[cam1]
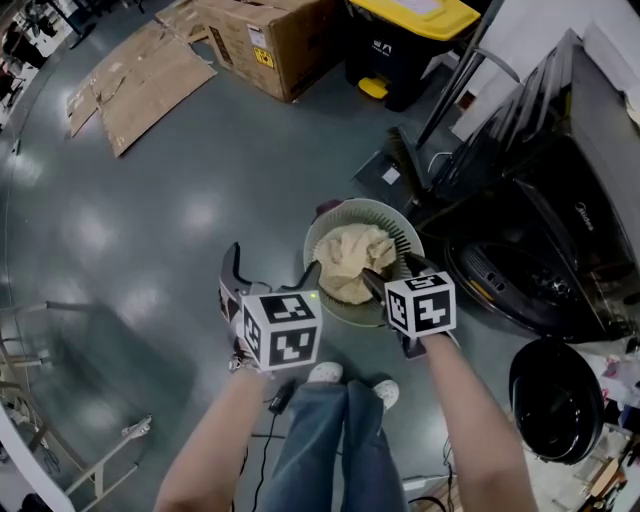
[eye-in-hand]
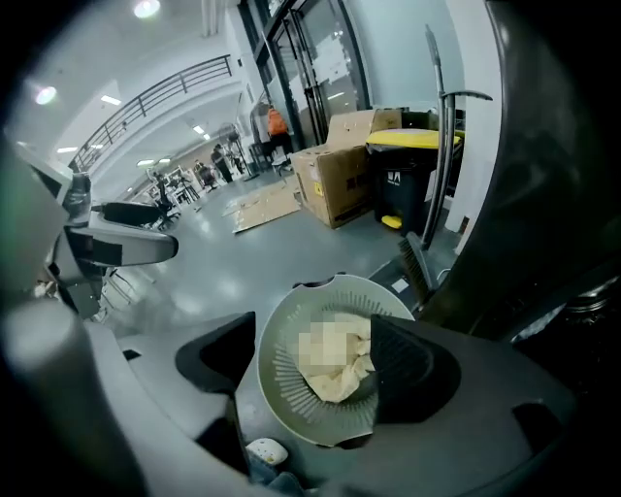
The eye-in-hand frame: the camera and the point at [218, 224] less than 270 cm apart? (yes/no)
Yes.
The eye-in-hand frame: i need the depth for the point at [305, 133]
Approx. 218 cm.
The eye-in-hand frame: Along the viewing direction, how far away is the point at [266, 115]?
Approx. 214 cm.
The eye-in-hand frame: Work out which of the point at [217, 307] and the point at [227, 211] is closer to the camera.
The point at [217, 307].
